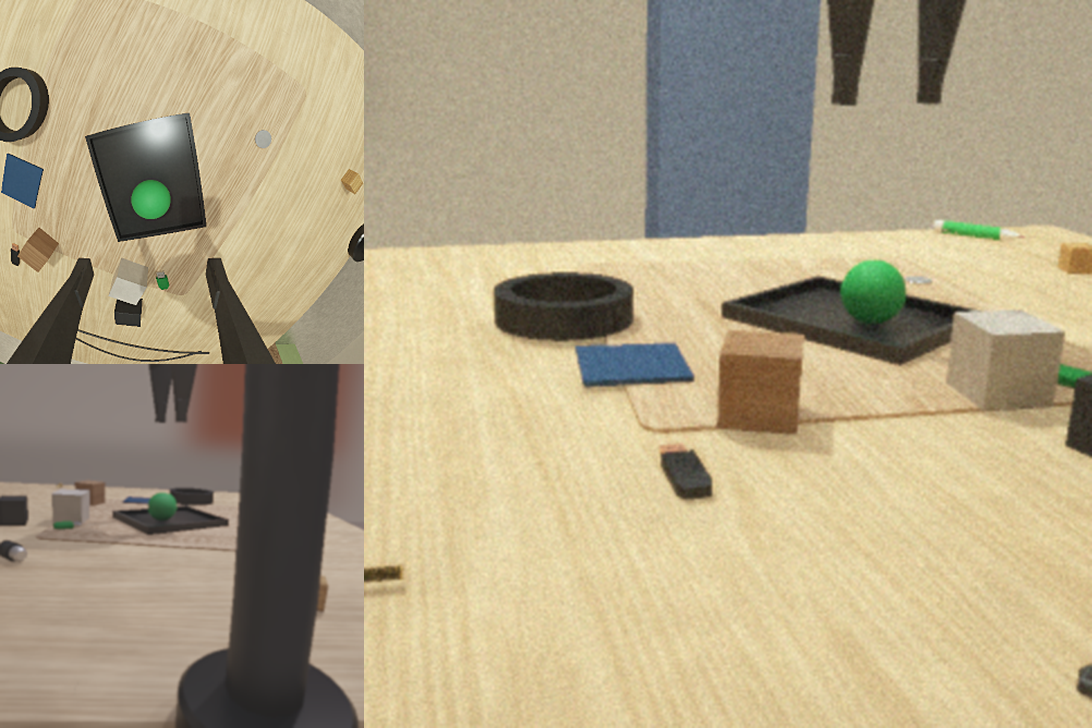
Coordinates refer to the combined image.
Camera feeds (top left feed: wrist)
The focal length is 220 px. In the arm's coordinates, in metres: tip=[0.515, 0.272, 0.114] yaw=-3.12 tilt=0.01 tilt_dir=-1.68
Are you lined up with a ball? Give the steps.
Ball: at (150, 199)
Spot straight below the gripper: (153, 202)
Offset right in the picture ~ -0.003 m
Offset up in the picture ~ 0.003 m
Picture right, in the arm's axes = (cos(yaw), sin(yaw)) = (cos(-3.12), sin(-3.12)) = (-1.000, -0.022)
Picture up, in the arm's axes = (-sin(yaw), cos(yaw)) = (0.022, -1.000)
Move = offset right * picture right + offset up * picture up = -0.003 * (-1.000, -0.022) + 0.003 * (0.022, -1.000) = (0.003, -0.003) m
New position = tip + move = (0.515, 0.272) + (0.003, -0.003) = (0.518, 0.269) m
Distance to move = sqrt(0.003**2 + (-0.003)**2) = 0.004 m
Lined up (within 0.02 m)? 0.004 < 0.02, so yes
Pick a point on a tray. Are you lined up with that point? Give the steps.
Tray: at (144, 160)
Spot straight below the gripper: (153, 202)
Offset right in the picture ~ -0.012 m
Offset up in the picture ~ 0.036 m
Picture right, in the arm's axes = (cos(yaw), sin(yaw)) = (cos(-3.12), sin(-3.12)) = (-1.000, -0.022)
Picture up, in the arm's axes = (-sin(yaw), cos(yaw)) = (0.022, -1.000)
Move = offset right * picture right + offset up * picture up = -0.012 * (-1.000, -0.022) + 0.036 * (0.022, -1.000) = (0.013, -0.036) m
New position = tip + move = (0.515, 0.272) + (0.013, -0.036) = (0.528, 0.236) m
Distance to move = sqrt(0.013**2 + (-0.036)**2) = 0.038 m
Lined up (within 0.02 m)? 0.038 >= 0.02, so no
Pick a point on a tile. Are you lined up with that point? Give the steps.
Tile: at (21, 180)
Spot straight below the gripper: (153, 202)
Offset right in the picture ~ -0.198 m
Offset up in the picture ~ 0.019 m
Picture right, in the arm's axes = (cos(yaw), sin(yaw)) = (cos(-3.12), sin(-3.12)) = (-1.000, -0.022)
Picture up, in the arm's axes = (-sin(yaw), cos(yaw)) = (0.022, -1.000)
Move = offset right * picture right + offset up * picture up = -0.198 * (-1.000, -0.022) + 0.019 * (0.022, -1.000) = (0.198, -0.015) m
New position = tip + move = (0.515, 0.272) + (0.198, -0.015) = (0.713, 0.257) m
Distance to move = sqrt(0.198**2 + (-0.015)**2) = 0.199 m
Lined up (within 0.02 m)? 0.199 >= 0.02, so no
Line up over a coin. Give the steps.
Coin: at (263, 138)
Spot straight below the gripper: (153, 202)
Offset right in the picture ~ 0.142 m
Offset up in the picture ~ 0.069 m
Picture right, in the arm's axes = (cos(yaw), sin(yaw)) = (cos(-3.12), sin(-3.12)) = (-1.000, -0.022)
Picture up, in the arm's axes = (-sin(yaw), cos(yaw)) = (0.022, -1.000)
Move = offset right * picture right + offset up * picture up = 0.142 * (-1.000, -0.022) + 0.069 * (0.022, -1.000) = (-0.140, -0.072) m
New position = tip + move = (0.515, 0.272) + (-0.140, -0.072) = (0.375, 0.200) m
Distance to move = sqrt((-0.140)**2 + (-0.072)**2) = 0.157 m
Lined up to begin with (within 0.02 m)? 0.157 >= 0.02, so no
